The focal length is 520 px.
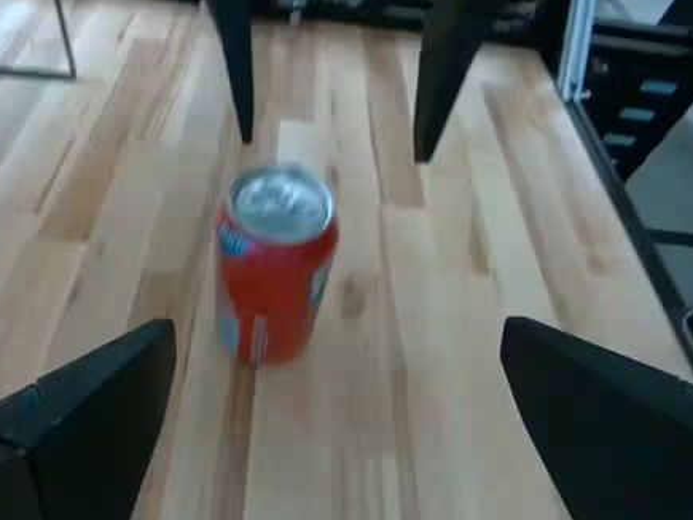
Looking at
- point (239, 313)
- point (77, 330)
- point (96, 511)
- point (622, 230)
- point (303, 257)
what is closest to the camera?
point (96, 511)

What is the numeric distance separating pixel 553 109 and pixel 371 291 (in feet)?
1.151

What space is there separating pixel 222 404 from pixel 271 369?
0.128 ft

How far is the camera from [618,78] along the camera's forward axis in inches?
27.85

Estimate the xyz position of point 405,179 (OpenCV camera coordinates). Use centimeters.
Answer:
(5.2, -7.3, 47.5)

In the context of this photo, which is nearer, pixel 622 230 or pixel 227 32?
pixel 227 32

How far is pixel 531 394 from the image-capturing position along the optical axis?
0.100 m

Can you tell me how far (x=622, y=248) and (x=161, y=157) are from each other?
40.8 cm

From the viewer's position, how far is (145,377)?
87 mm

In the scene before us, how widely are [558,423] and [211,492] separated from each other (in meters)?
0.241

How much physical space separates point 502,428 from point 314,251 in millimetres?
183

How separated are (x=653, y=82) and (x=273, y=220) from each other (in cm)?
67.2

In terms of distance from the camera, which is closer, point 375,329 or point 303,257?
point 303,257

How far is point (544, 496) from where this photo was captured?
32.0 centimetres

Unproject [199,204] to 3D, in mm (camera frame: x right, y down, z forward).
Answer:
(-119, -45, 408)

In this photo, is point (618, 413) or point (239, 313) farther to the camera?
point (239, 313)

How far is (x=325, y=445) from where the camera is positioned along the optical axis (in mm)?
311

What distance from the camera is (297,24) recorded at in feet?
2.012

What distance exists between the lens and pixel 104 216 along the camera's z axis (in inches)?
15.05

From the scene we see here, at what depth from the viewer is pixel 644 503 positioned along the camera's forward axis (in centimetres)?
7.5

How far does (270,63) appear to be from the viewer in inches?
21.72

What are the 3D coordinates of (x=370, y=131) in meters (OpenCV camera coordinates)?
(0.022, -0.126, 0.508)

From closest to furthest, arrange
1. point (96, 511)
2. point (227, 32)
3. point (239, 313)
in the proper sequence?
point (96, 511)
point (227, 32)
point (239, 313)
